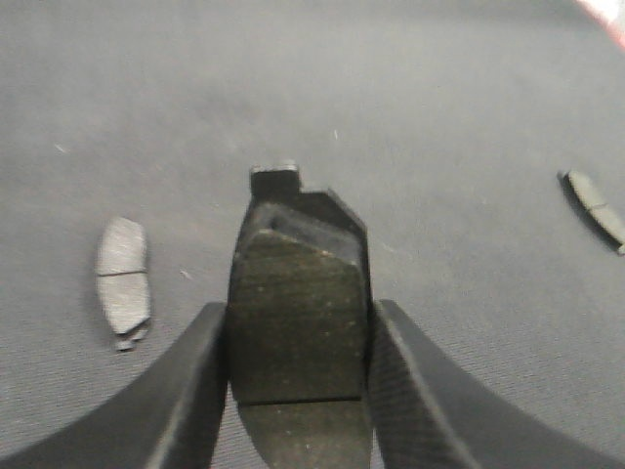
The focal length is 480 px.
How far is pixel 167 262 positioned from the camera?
40.4 cm

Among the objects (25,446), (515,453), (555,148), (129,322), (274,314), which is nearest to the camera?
(515,453)

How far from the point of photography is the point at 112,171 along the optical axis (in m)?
0.44

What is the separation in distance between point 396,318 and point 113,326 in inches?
12.03

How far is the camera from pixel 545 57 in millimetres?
750

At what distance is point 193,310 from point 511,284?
0.30 meters

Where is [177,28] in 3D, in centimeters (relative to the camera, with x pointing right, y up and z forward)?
(-14.8, 22.4, 58.8)

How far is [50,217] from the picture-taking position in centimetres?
40.4

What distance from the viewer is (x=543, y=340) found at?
444mm

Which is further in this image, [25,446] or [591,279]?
[591,279]

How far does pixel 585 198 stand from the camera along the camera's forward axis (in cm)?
54.8

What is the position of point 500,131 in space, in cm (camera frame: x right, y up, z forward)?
(25.4, 10.4, 61.2)

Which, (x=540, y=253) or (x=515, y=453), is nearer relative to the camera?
(x=515, y=453)

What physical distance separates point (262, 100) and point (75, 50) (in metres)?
0.21

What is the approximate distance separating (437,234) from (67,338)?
13.54 inches

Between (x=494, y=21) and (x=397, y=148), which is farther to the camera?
(x=494, y=21)

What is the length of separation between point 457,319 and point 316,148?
22.5cm

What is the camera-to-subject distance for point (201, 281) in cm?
40.1

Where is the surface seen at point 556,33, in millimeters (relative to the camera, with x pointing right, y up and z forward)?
(427, 300, 808)

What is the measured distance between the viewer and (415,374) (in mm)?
85

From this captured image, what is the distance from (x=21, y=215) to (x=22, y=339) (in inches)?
4.25

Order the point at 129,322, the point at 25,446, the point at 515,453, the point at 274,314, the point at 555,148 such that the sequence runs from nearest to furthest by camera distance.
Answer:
the point at 515,453 < the point at 274,314 < the point at 25,446 < the point at 129,322 < the point at 555,148

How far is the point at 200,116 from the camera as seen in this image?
510mm
